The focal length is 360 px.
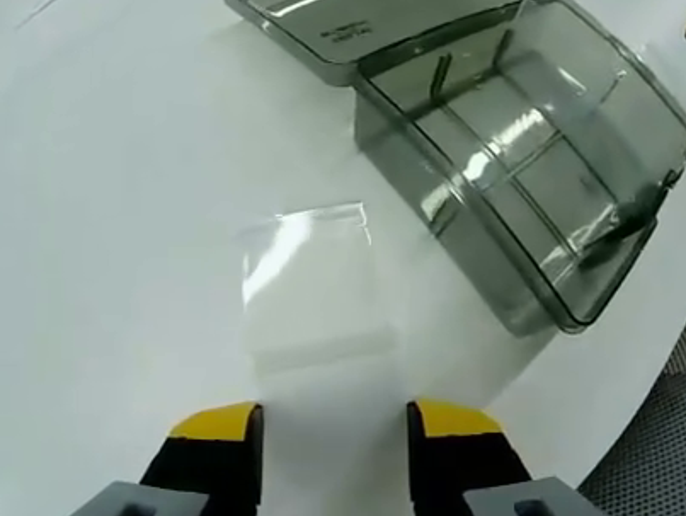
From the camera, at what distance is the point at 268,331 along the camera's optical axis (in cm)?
13.4

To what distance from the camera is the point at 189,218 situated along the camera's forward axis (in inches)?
5.73

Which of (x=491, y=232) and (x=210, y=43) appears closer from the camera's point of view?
(x=491, y=232)

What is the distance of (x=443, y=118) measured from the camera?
161 millimetres

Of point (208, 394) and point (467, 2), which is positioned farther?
point (467, 2)

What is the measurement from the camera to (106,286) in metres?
0.136

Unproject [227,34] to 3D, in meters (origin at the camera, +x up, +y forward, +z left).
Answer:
(0.136, 0.180, 0.070)

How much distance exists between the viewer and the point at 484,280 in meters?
0.129

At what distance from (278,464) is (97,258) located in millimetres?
121

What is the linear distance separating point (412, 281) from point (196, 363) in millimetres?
92

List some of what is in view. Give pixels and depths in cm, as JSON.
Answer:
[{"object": "open box", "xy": [528, 172], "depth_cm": 15.4}, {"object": "table", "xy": [36, 181], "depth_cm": 15.1}]

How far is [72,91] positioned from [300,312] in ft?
0.701

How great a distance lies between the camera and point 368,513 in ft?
0.374

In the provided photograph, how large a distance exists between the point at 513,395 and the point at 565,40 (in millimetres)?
201

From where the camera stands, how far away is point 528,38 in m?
0.163

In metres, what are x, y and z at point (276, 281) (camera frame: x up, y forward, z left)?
(-0.009, 0.139, 0.026)

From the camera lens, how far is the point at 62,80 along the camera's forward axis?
174mm

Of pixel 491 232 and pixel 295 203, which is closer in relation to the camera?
pixel 491 232
